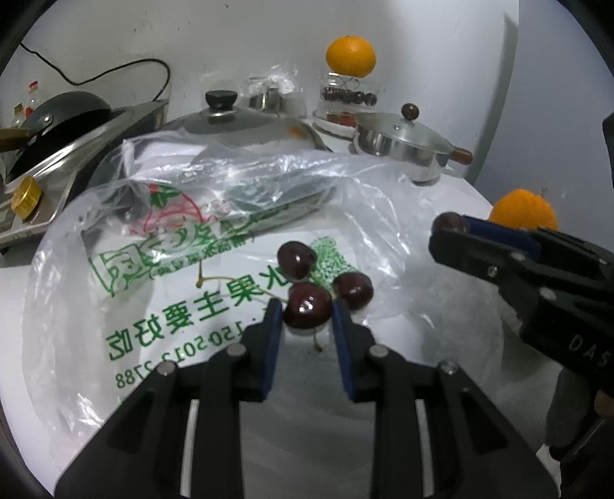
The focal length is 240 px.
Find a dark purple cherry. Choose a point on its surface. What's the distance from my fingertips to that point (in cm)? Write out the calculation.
Where the fingertips would meet: at (305, 309), depth ~ 13.1 cm
Dark purple cherry: at (297, 258), depth ~ 16.1 cm
Ahead = object depth - fingertip depth = 16.1 - 13.1 = 3.0 cm
Right of the fingertips ~ -0.5 cm
Down from the fingertips ~ -2.8 cm
Total distance = sqrt(ahead**2 + right**2 + down**2) = sqrt(3.0**2 + (-0.5)**2 + (-2.8)**2) = 4.1 cm
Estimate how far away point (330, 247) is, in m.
0.198
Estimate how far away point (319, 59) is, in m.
0.416
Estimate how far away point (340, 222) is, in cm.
20.4
